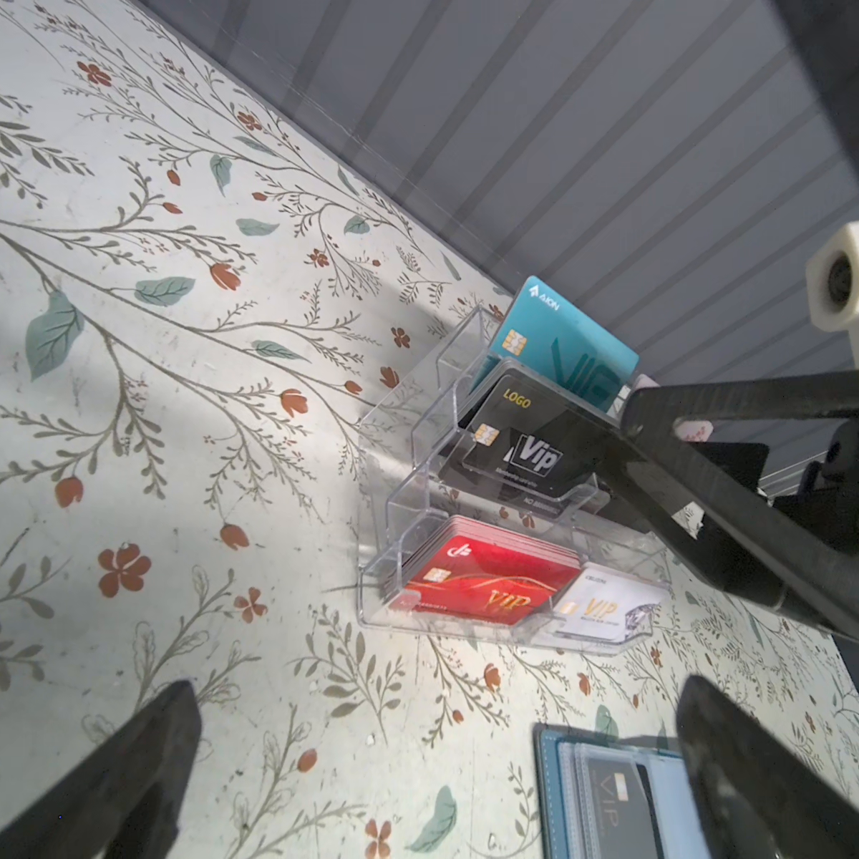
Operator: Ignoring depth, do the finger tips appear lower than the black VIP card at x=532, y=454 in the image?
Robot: yes
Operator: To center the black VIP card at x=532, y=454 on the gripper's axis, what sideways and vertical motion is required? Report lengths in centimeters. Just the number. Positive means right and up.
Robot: +4.9, -2.7
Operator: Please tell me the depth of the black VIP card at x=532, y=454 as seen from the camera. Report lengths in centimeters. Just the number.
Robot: 23.3
